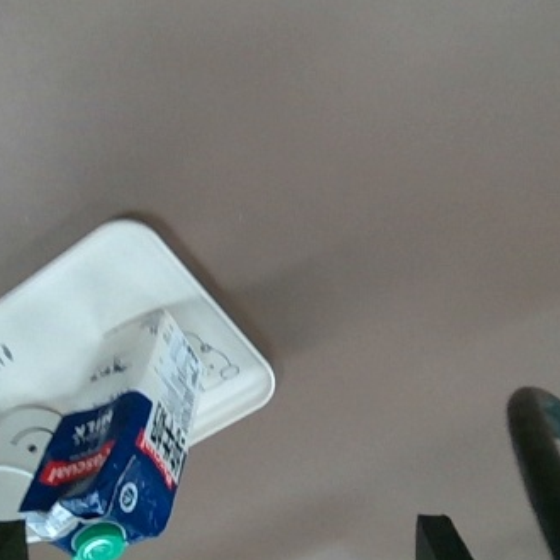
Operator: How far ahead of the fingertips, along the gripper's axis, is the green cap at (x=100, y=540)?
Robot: about 24.0 cm
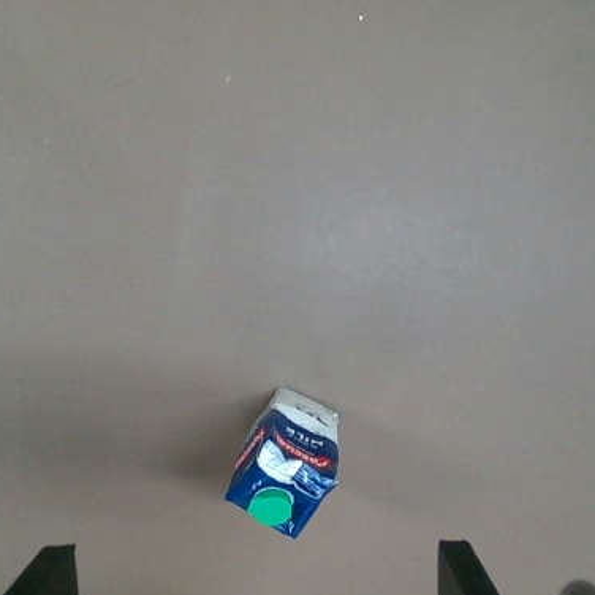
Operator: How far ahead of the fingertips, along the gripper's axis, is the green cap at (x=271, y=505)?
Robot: about 30.7 cm
